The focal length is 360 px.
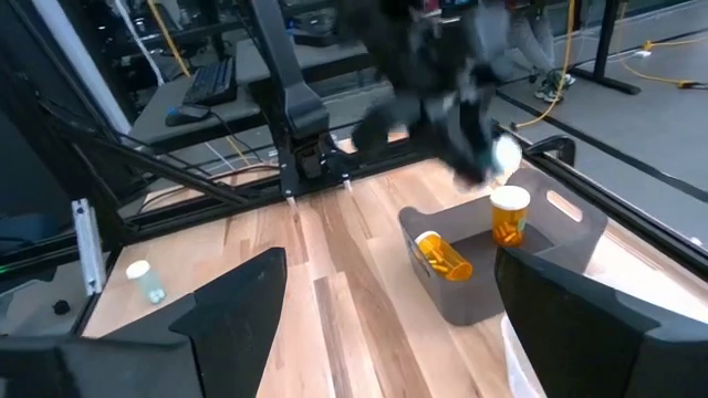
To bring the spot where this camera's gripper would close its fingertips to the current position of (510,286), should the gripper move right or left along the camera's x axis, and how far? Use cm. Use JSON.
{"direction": "right", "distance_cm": 3.0}

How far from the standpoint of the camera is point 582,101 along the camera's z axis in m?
2.74

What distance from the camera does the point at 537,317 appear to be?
0.08m

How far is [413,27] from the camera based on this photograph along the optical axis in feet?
1.09

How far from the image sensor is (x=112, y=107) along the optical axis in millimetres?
2983

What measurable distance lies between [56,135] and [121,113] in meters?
3.09

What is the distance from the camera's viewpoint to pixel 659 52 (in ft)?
10.47

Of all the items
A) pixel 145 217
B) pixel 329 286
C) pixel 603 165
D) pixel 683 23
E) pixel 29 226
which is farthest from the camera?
pixel 683 23

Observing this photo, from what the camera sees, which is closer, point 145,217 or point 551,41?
point 145,217

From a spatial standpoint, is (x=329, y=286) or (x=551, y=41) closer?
(x=329, y=286)

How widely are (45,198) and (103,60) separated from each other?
139.1cm

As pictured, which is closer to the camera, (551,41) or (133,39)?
(551,41)

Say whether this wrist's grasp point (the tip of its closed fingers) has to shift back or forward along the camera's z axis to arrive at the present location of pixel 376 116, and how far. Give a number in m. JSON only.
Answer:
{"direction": "forward", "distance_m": 0.225}

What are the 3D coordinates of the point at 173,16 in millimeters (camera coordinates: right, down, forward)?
(-1619, -1564, 3036)

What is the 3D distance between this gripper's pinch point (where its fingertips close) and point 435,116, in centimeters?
22.4

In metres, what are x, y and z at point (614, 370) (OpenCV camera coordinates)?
(0.045, 0.031, 0.063)

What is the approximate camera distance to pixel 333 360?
1.260 feet

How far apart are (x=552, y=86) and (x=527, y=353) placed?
3230 millimetres

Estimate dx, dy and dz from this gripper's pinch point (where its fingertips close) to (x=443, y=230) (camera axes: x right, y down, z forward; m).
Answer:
(0.098, 0.024, 0.369)

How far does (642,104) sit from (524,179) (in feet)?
9.14

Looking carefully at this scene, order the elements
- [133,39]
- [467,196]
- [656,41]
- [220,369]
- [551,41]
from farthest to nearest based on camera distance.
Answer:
[656,41]
[133,39]
[551,41]
[467,196]
[220,369]

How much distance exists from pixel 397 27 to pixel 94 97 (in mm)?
3387

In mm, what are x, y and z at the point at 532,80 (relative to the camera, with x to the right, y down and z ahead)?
(1551, -1077, 3236)

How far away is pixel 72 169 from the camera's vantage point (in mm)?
549

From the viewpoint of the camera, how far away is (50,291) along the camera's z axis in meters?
1.78

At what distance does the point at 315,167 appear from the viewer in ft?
2.16

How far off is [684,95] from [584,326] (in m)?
3.40
